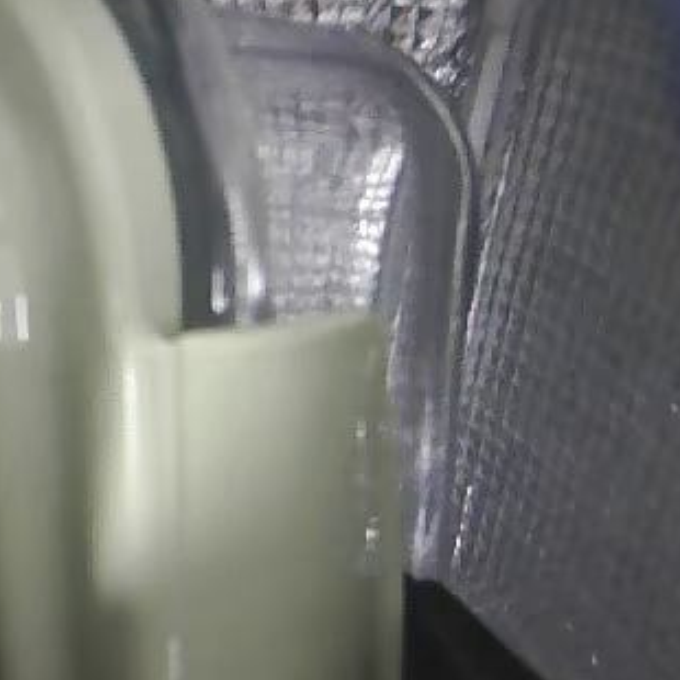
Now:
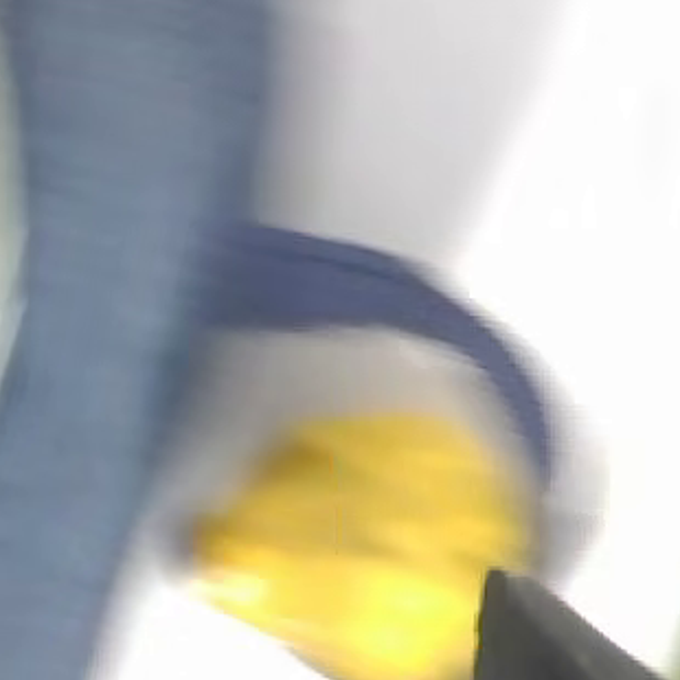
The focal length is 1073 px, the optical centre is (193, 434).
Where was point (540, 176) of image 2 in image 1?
out of view
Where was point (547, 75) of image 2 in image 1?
out of view
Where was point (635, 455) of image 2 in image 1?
out of view
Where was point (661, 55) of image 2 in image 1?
out of view
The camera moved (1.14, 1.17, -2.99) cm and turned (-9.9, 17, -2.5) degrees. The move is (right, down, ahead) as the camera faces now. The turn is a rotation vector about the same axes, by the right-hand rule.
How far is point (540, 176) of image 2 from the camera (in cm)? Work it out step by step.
Same point in image 1: out of view, so can't triangulate
Estimated depth ≈ 27.8 cm
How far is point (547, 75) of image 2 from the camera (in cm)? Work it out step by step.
Same point in image 1: out of view, so can't triangulate
Estimated depth ≈ 27.3 cm
